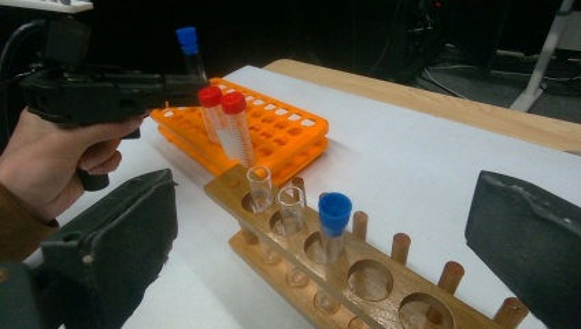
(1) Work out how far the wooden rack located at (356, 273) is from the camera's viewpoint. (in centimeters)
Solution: Around 16.2 cm.
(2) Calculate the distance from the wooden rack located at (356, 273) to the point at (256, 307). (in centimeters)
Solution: I get 11.1 cm.
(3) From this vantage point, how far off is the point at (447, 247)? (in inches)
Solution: It's 9.9 in away.
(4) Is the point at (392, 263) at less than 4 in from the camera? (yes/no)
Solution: no
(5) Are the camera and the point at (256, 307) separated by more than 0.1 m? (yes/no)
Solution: yes
